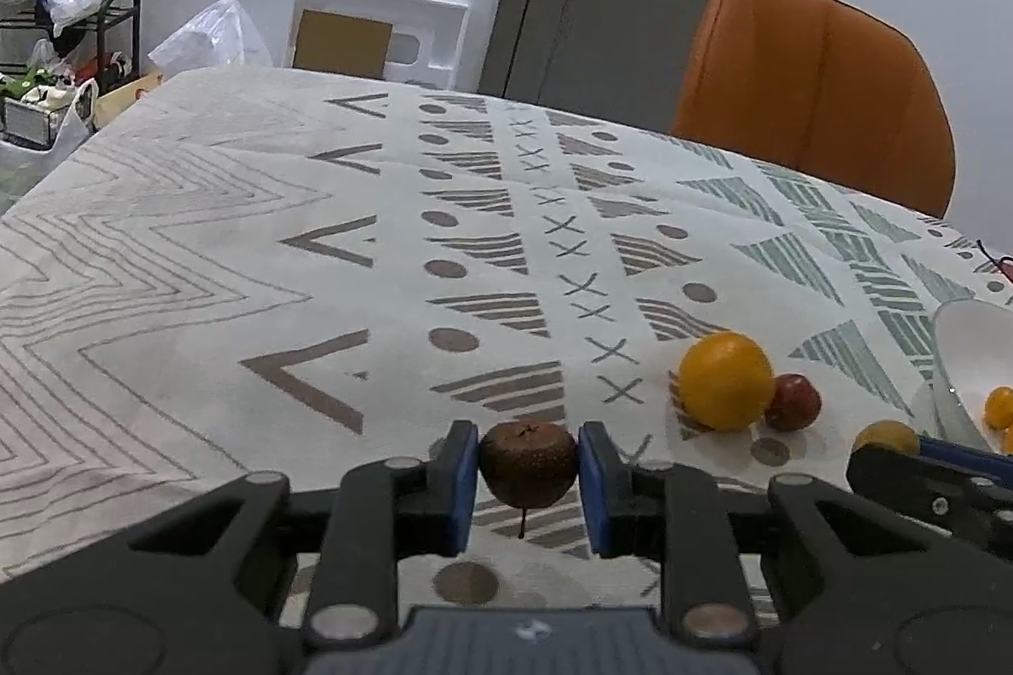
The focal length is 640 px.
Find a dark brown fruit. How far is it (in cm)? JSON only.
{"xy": [526, 457], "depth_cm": 13.5}
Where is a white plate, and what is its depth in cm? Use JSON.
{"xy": [985, 346], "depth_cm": 31.6}
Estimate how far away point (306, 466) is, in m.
0.181
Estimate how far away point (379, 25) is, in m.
1.507
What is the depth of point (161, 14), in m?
1.434
